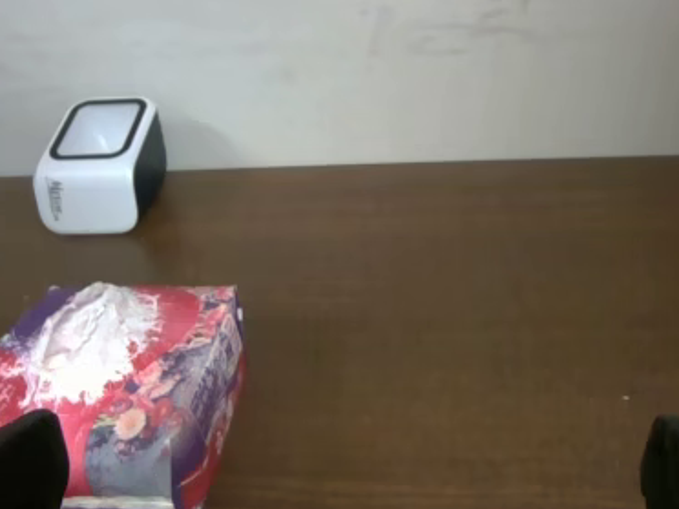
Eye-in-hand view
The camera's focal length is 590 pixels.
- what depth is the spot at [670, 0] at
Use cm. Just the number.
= 52.4
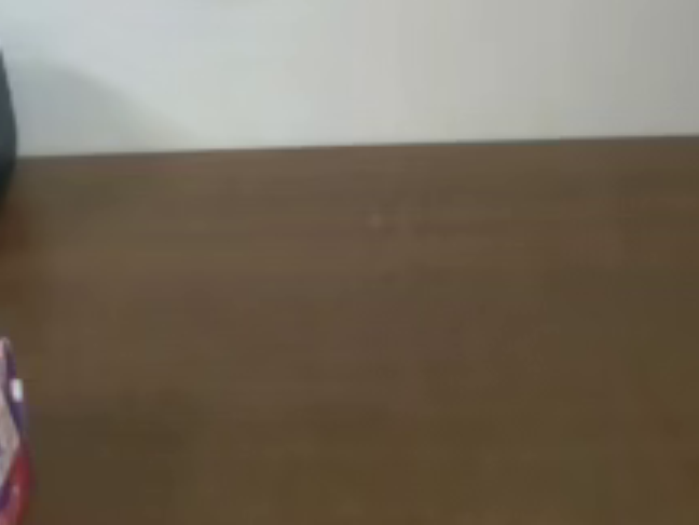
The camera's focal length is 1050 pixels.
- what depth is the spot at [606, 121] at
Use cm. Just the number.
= 62.1
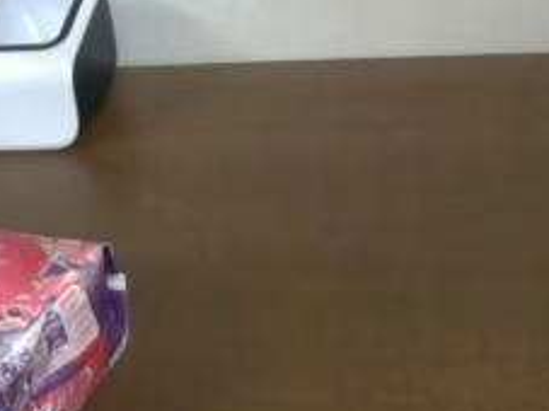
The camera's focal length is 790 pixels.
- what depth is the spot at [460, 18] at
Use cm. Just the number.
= 59.2
